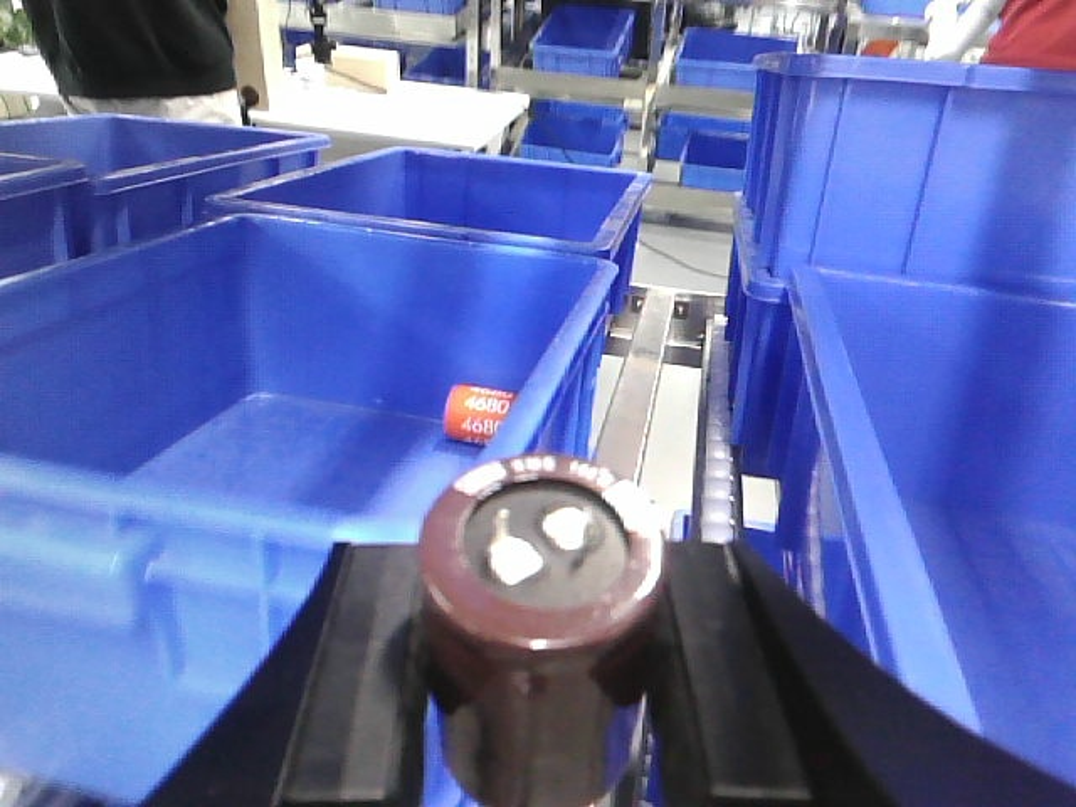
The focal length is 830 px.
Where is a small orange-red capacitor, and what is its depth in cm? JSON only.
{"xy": [479, 412], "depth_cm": 66.6}
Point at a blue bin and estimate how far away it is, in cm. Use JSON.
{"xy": [337, 328], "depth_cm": 69.7}
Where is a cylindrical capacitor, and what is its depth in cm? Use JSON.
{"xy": [540, 648], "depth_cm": 8.6}
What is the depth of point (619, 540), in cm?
9.8
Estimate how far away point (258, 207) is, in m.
0.689
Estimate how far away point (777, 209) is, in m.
0.638
